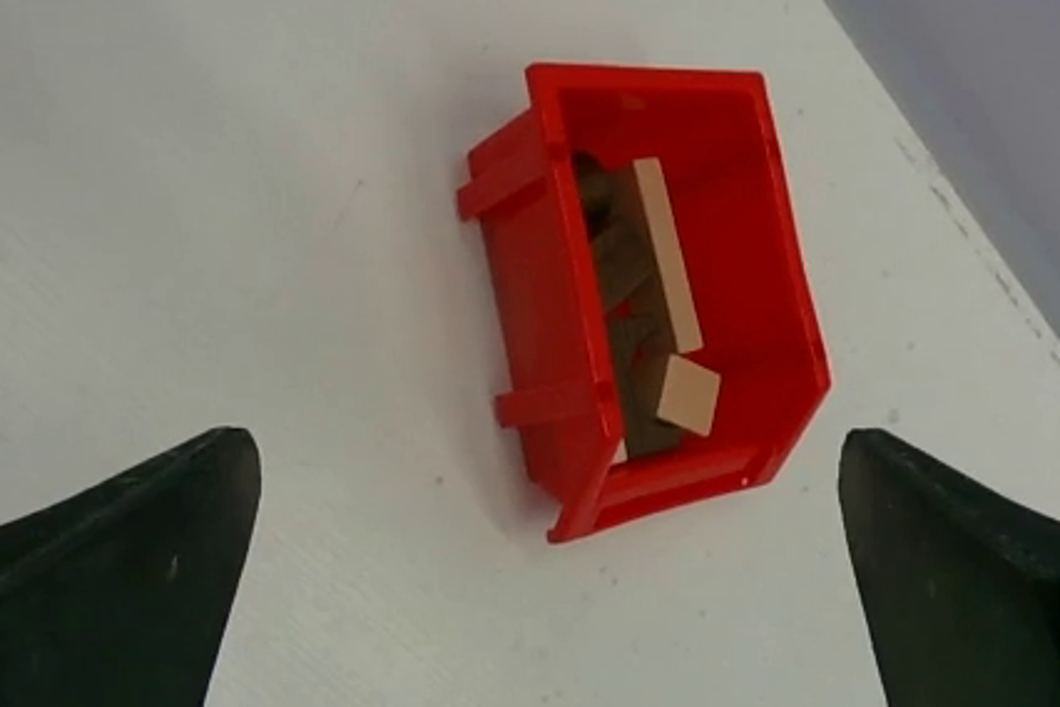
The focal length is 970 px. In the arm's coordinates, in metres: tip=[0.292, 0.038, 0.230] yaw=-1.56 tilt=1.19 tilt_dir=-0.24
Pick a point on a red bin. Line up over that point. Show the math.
Red bin: pixel (541, 317)
Going straight down, the gripper lands at: (206, 558)
Gap right in the picture ≈ 0.110 m
Gap up in the picture ≈ 0.096 m
Picture right, in the arm's axes = (cos(yaw), sin(yaw)) = (cos(-1.56), sin(-1.56)) = (0.011, -1.000)
Picture up, in the arm's axes = (-sin(yaw), cos(yaw)) = (1.000, 0.011)
Move = gap right × picture right + gap up × picture up = 0.110 × (0.011, -1.000) + 0.096 × (1.000, 0.011) = (0.097, -0.109) m
Goal = tip + move = (0.292, 0.038) + (0.097, -0.109) = (0.389, -0.071) m
Distance to move = √(0.097² + (-0.109)²) = 0.146 m
Lined up before the move (within 0.02 m)? 0.146 ≥ 0.02, so no
